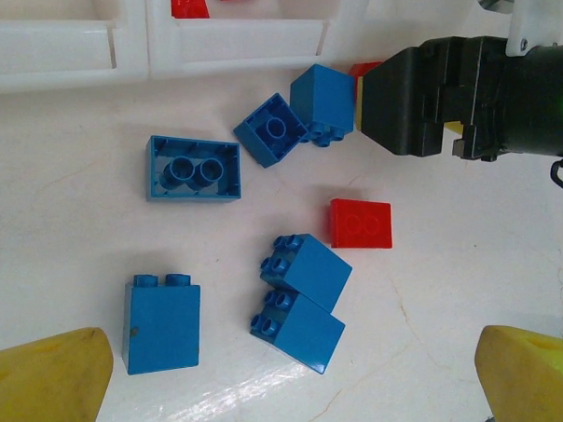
In this image, the depth of the surface at 488,289 is roughly 337 millimetres.
distance from the surface at 551,257 to the surface at 487,71 is roughly 313 millimetres
The depth of the surface at 240,102 is 236 millimetres.
